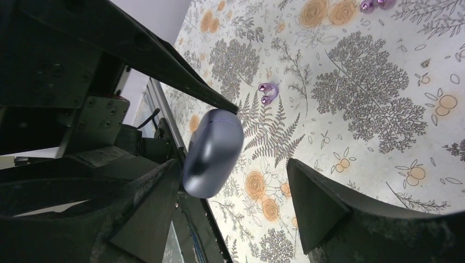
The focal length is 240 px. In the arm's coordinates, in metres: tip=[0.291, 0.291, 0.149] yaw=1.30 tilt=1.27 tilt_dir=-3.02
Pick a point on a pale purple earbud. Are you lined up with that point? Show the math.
Pale purple earbud: at (267, 87)
Going straight down, the gripper lands at: (233, 163)
Gap right in the picture ~ -0.093 m, after correcting for the viewing angle (in raw pixels, the point is right of the landing spot)
Gap up in the picture ~ 0.115 m
Picture right, in the arm's axes = (cos(yaw), sin(yaw)) = (cos(1.30), sin(1.30)) = (0.267, 0.964)
Picture up, in the arm's axes = (-sin(yaw), cos(yaw)) = (-0.964, 0.267)
Move = gap right * picture right + gap up * picture up = -0.093 * (0.267, 0.964) + 0.115 * (-0.964, 0.267) = (-0.136, -0.059) m
New position = tip + move = (0.291, 0.291) + (-0.136, -0.059) = (0.155, 0.232) m
Distance to move = sqrt((-0.136)**2 + (-0.059)**2) = 0.148 m
Lined up (within 0.02 m)? 0.148 >= 0.02, so no
